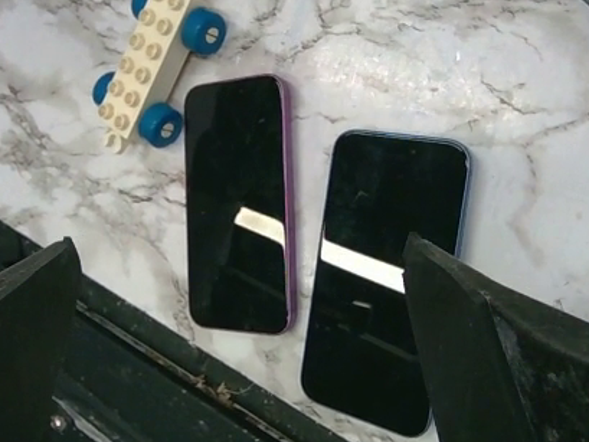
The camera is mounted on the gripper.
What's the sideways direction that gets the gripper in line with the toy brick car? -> left
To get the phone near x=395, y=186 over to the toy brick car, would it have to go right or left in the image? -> left
